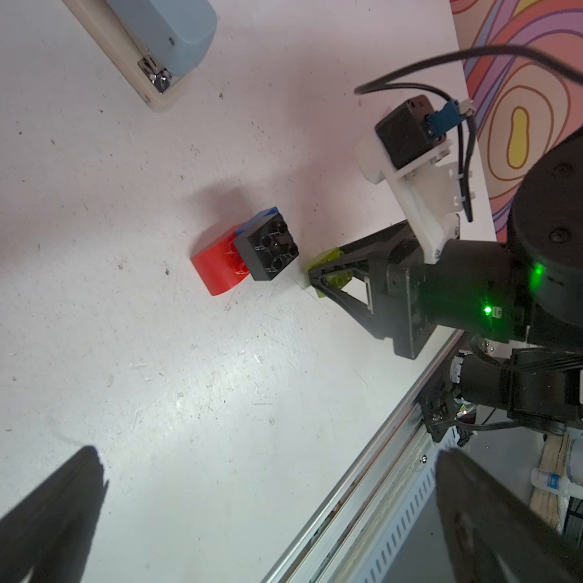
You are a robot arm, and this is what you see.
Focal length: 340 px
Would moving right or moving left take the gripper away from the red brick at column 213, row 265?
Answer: Right.
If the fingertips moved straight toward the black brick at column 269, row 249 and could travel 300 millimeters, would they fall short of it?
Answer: No.
